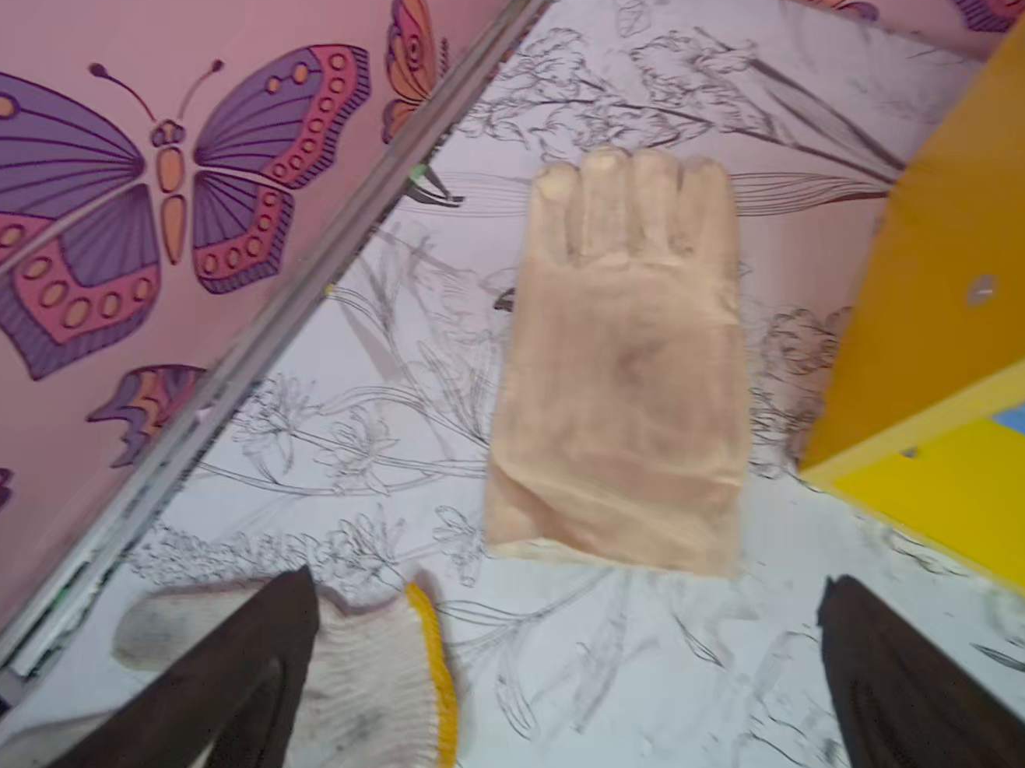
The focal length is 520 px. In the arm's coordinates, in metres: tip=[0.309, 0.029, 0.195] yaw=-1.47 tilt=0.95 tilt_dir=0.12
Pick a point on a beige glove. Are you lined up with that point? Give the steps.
Beige glove: at (622, 413)
Spot straight below the gripper: (565, 605)
Gap right in the image ≈ 0.031 m
Gap up in the image ≈ 0.087 m
Image right, in the arm's axes = (cos(yaw), sin(yaw)) = (cos(-1.47), sin(-1.47)) = (0.101, -0.995)
Image up, in the arm's axes = (-sin(yaw), cos(yaw)) = (0.995, 0.101)
Move = gap right × image right + gap up × image up = 0.031 × (0.101, -0.995) + 0.087 × (0.995, 0.101) = (0.090, -0.022) m
New position = tip + move = (0.309, 0.029) + (0.090, -0.022) = (0.399, 0.007) m
Length of the move = √(0.090² + (-0.022)²) = 0.093 m
Lined up (within 0.02 m)? 0.093 ≥ 0.02, so no
